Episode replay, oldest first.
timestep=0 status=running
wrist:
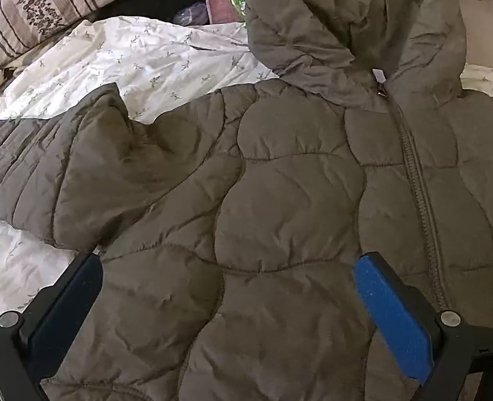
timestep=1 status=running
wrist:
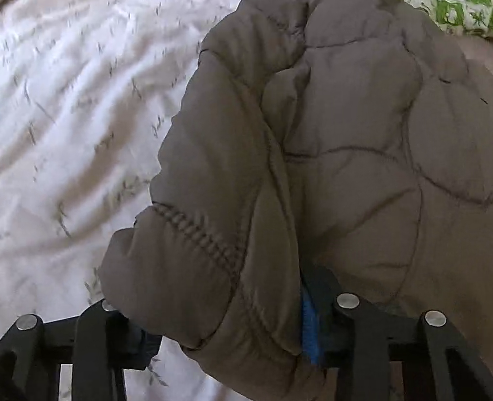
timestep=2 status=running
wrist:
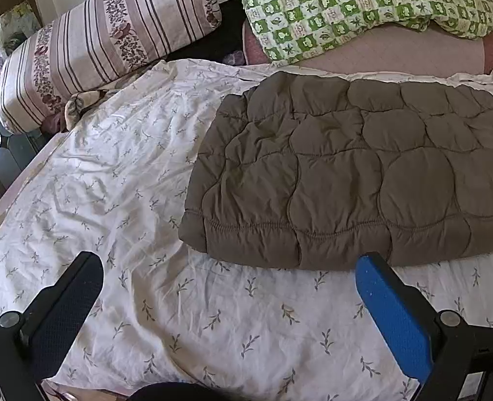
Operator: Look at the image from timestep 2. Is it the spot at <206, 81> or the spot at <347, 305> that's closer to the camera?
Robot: The spot at <347, 305>
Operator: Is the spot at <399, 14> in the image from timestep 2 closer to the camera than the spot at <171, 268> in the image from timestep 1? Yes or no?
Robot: No
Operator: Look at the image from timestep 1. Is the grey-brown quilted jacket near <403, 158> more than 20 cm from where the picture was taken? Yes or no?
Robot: No
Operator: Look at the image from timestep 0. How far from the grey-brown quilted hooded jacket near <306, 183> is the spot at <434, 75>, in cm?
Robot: 21.5 cm
